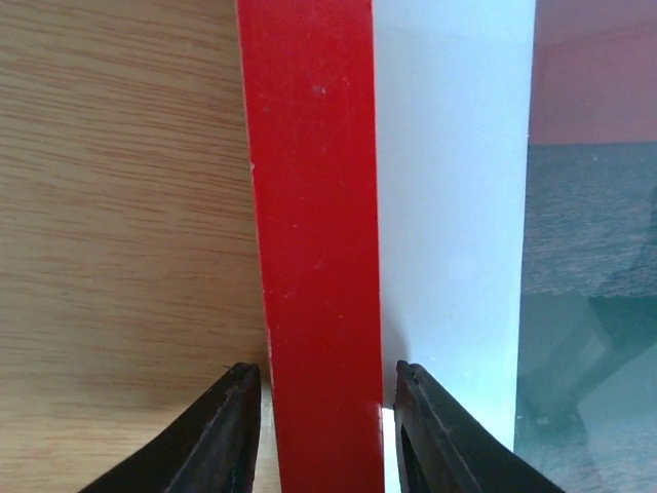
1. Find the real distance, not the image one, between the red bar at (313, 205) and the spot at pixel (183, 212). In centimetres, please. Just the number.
3.3
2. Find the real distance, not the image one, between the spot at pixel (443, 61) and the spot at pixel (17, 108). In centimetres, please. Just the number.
8.9
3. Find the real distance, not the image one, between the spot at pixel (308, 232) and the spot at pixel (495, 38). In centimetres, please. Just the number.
6.3
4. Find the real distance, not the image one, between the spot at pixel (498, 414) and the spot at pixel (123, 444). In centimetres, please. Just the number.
9.9
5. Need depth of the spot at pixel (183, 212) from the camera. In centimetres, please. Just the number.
8.8
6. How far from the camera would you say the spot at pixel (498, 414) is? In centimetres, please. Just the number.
11.2
